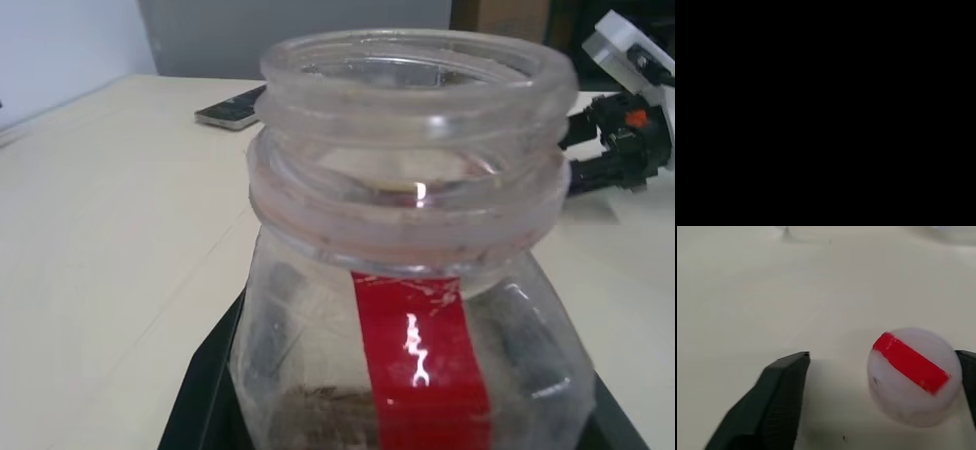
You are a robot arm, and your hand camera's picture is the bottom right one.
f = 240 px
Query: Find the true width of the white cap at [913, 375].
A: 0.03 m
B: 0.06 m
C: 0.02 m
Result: A
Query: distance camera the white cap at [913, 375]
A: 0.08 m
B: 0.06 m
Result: A
